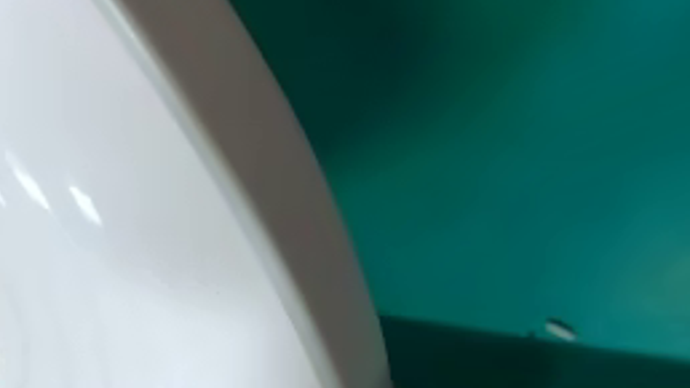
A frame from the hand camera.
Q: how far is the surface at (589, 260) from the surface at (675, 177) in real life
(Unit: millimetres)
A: About 25 mm
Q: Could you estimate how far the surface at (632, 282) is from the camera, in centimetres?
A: About 16.9 cm
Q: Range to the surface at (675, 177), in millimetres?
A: About 156 mm
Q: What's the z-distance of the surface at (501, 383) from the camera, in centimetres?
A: About 18.3 cm
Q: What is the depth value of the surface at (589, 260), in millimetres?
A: About 172 mm
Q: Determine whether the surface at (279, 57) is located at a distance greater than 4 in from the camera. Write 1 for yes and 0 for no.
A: 1
